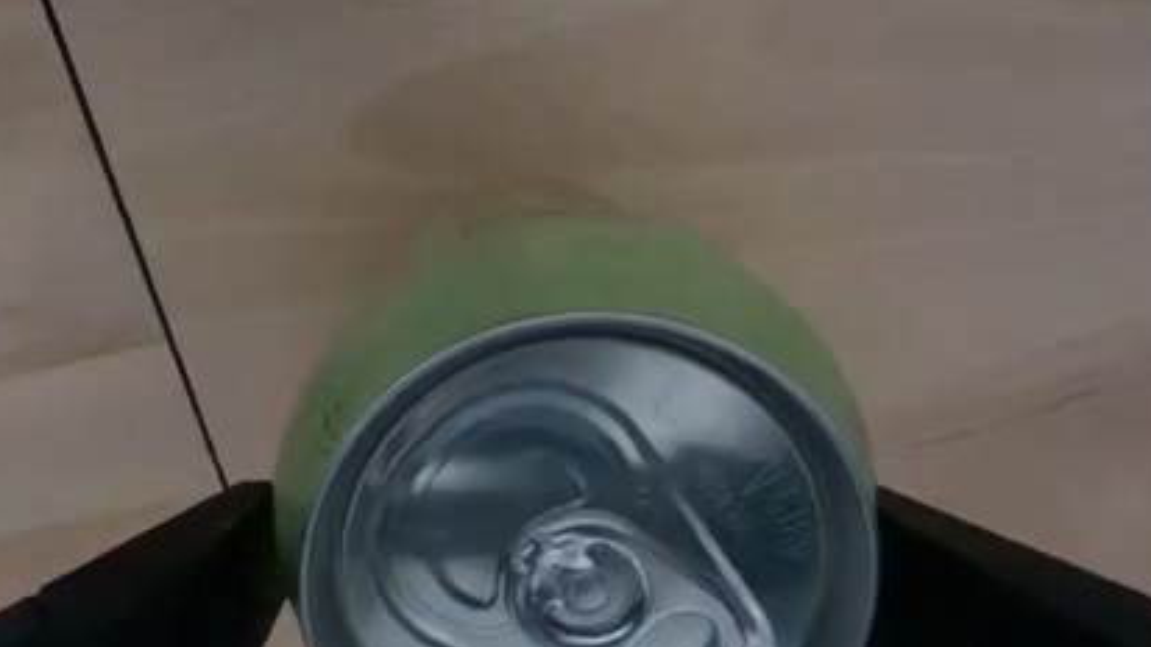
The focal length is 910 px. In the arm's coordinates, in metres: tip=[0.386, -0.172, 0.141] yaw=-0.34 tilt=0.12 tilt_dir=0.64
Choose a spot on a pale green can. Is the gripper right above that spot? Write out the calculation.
Pale green can: pixel (558, 391)
Where the gripper would land: (566, 528)
Offset right in the image ≈ -0.004 m
Offset up in the image ≈ 0.022 m
Image right, in the arm's axes = (cos(yaw), sin(yaw)) = (cos(-0.34), sin(-0.34)) = (0.943, -0.333)
Image up, in the arm's axes = (-sin(yaw), cos(yaw)) = (0.333, 0.943)
Move = offset right × image right + offset up × image up = -0.004 × (0.943, -0.333) + 0.022 × (0.333, 0.943) = (0.004, 0.022) m
Target = tip + move = (0.386, -0.172) + (0.004, 0.022) = (0.390, -0.150) m
Distance to move = √(0.004² + 0.022²) = 0.022 m
Lined up (within 0.02 m)? 0.022 ≥ 0.02, so no
